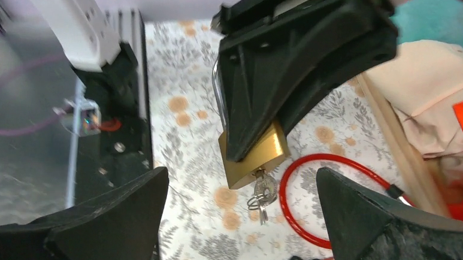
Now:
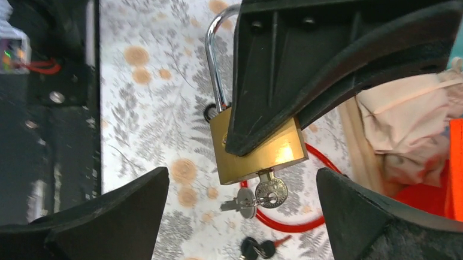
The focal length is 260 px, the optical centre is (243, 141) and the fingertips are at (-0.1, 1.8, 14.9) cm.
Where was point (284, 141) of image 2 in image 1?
[267, 143]
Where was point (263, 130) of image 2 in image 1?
[247, 137]
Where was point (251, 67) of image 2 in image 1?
[236, 90]
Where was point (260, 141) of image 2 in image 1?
[249, 147]
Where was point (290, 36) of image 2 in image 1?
[257, 60]
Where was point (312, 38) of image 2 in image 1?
[273, 57]
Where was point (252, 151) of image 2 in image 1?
[246, 156]
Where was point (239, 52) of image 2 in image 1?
[223, 80]
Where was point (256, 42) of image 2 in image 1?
[237, 70]
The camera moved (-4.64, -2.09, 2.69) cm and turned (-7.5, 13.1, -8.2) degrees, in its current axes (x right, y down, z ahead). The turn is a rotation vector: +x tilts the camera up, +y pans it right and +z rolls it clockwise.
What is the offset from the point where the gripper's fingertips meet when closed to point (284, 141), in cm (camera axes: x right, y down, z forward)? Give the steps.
Match in image 1: (267, 143)
Lens distortion: small
Corrected for the turn = (267, 143) rotated by (7.5, -13.1, 8.2) degrees = (209, 108)
Shift in x = 209 - 284 = -75 px
Pixels from centre = 209 - 243 = -34 px
Depth = (focal length · move right - pixels from centre · move ahead) / shift = (260 · (-4.64) - (-34) · 2.69) / (-75) = (-1206.4 - (-91.46)) / (-75) = -1114.94 / (-75) = 14.9 cm
Right of the camera = (x - centre x) · depth / focal length = (284 - 243) · 14.9 / 260 = 2.3 cm
Down from the camera = (y - centre y) · depth / focal length = (141 - 141) · 14.9 / 260 = 0.0 cm
From the fingertips = (right, down, depth) - fingertips = (2.3, 0.0, 14.9) - (-0.1, 1.8, 14.9) = (2.4, -1.8, 0.0) cm
Between the fingers? maybe
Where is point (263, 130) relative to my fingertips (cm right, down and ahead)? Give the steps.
Match in image 1: (247, 137)
Lens distortion: small
Corrected for the turn = (247, 137) rotated by (7.5, -13.1, 8.2) degrees = (190, 98)
Shift in x = 190 - 263 = -73 px
Pixels from centre = 190 - 243 = -53 px
Depth = (focal length · move right - pixels from centre · move ahead) / shift = (260 · (-4.64) - (-53) · 2.69) / (-73) = (-1206.4 - (-142.57)) / (-73) = -1063.83 / (-73) = 14.6 cm
Right of the camera = (x - centre x) · depth / focal length = (263 - 243) · 14.6 / 260 = 1.1 cm
Down from the camera = (y - centre y) · depth / focal length = (130 - 141) · 14.6 / 260 = -0.6 cm
From the fingertips = (right, down, depth) - fingertips = (1.1, -0.6, 14.6) - (-0.1, 1.8, 14.9) = (1.2, -2.4, -0.3) cm
Between the fingers? no
